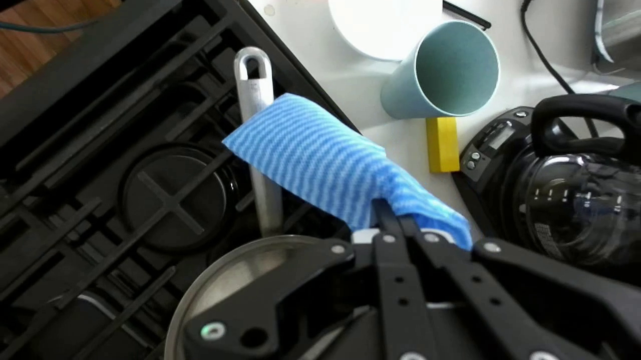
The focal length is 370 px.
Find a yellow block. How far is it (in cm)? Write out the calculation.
Position in the image: (442, 145)
Opposite edges: (427, 146), (457, 144)
Apparent span = √((457 − 427)² + (146 − 144)²) = 30 px
Actual span ≈ 3.5 cm
Depth = focal length × actual span / apparent span = 370 × 3.5 / 30 = 43.2 cm
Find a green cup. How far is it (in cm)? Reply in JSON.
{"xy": [400, 95], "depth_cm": 38.9}
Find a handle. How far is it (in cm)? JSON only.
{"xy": [268, 204], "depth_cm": 30.7}
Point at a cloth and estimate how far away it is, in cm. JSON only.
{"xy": [311, 155], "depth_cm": 19.0}
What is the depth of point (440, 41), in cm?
37.0
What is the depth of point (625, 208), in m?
0.336
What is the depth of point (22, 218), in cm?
35.6
